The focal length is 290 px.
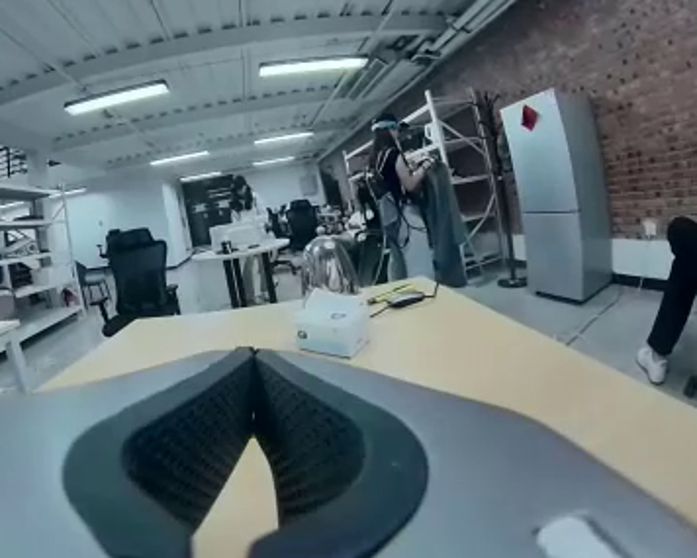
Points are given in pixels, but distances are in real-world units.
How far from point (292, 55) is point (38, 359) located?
14.453 feet

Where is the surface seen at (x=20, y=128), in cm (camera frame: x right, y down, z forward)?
(-435.4, -184.3, 204.1)

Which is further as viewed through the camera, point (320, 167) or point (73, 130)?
point (320, 167)

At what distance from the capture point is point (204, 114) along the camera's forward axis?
3529 millimetres

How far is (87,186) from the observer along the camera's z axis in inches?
140.39

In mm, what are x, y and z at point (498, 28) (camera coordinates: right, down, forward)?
(1667, -2278, 2274)

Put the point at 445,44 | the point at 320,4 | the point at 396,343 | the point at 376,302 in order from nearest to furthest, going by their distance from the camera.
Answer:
the point at 396,343
the point at 376,302
the point at 320,4
the point at 445,44

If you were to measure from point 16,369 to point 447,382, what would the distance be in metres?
1.54

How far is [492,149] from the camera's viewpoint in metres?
3.02

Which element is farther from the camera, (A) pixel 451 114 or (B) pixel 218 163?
(B) pixel 218 163

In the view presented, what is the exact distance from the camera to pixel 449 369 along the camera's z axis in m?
0.50

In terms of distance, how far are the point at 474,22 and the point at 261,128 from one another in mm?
3453

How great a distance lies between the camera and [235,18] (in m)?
1.82

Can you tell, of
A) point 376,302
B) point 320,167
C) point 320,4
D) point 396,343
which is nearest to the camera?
point 396,343

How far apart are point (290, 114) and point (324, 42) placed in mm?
1885

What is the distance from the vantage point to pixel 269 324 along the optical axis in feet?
2.59

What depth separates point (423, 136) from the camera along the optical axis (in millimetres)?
3673

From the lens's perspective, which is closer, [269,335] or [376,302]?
[269,335]

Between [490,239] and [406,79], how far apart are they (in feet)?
8.07

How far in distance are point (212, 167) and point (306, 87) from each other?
2.07 meters

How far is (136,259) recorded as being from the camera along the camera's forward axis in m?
1.97

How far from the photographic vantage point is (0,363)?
1.69m

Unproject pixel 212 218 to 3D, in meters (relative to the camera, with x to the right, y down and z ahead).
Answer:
(-2.357, -1.015, 4.731)
